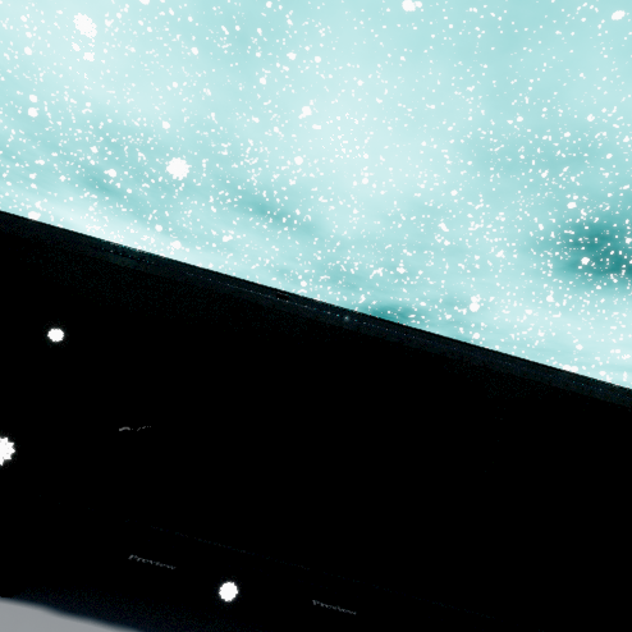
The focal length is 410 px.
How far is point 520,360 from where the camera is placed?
463 centimetres

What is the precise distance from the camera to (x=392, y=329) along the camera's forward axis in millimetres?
4634

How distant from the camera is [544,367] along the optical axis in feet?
15.2

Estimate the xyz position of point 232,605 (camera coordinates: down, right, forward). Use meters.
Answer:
(3.53, -1.01, 4.72)

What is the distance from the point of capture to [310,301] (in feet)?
15.3

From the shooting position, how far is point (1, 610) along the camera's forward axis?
359 cm

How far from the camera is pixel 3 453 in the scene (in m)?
2.64

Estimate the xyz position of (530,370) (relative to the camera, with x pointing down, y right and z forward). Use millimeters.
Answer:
(634, 2426, 4556)

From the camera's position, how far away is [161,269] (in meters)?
4.60

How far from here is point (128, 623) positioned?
3.86m

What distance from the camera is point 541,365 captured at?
461 cm
